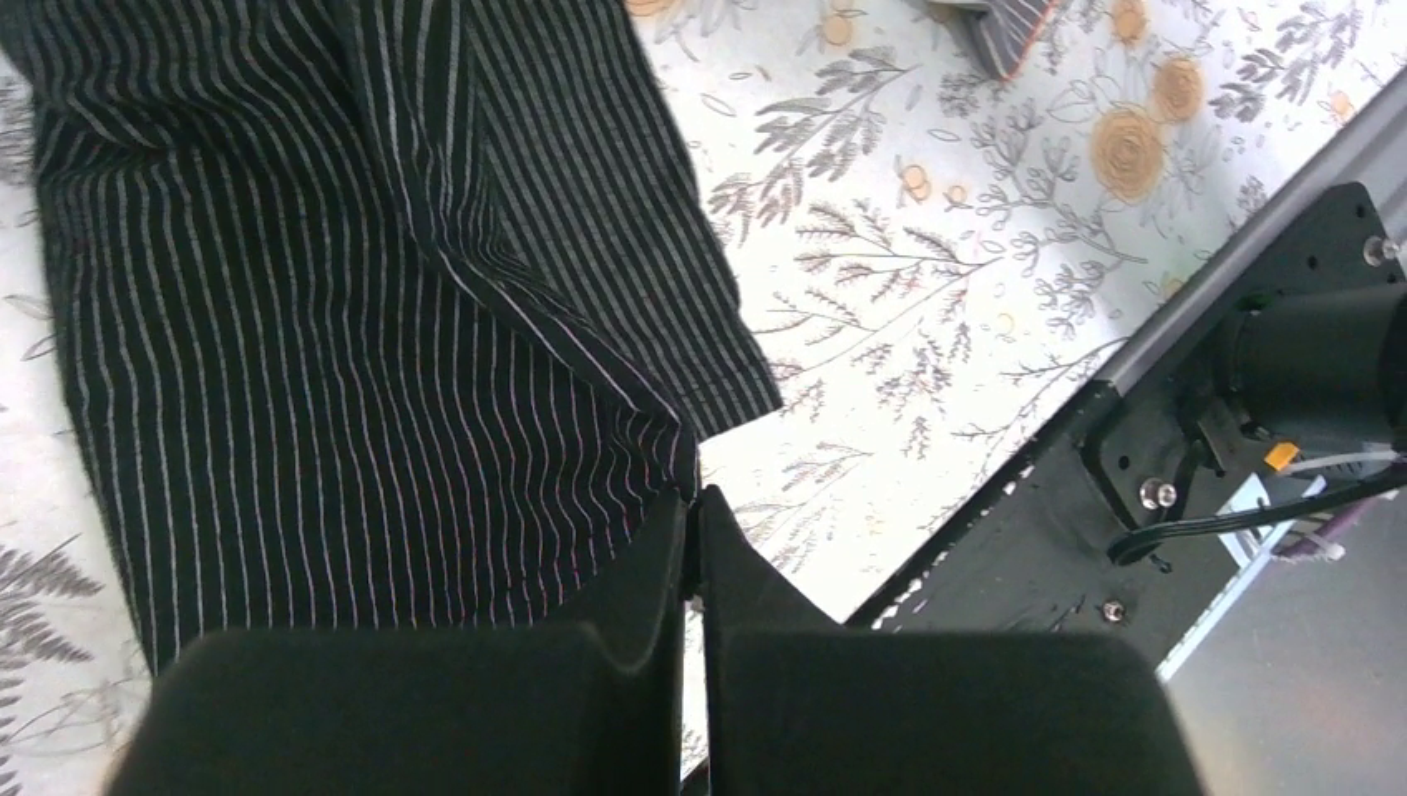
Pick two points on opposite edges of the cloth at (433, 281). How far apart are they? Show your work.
Real size ≈ 19.0 cm
Opposite edges: (56, 351), (711, 231)
Size in the image = √((711 - 56)² + (351 - 231)²) = 666 px
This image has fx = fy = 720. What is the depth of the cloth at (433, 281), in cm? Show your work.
Depth = focal length · real size / size in the image = 720 · 19.0 / 666 = 20.5 cm
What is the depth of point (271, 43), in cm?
19.6
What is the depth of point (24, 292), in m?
0.19
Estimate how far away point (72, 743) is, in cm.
19.6
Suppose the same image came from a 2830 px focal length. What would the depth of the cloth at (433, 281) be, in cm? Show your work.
Depth = focal length · real size / size in the image = 2830 · 19.0 / 666 = 80.7 cm
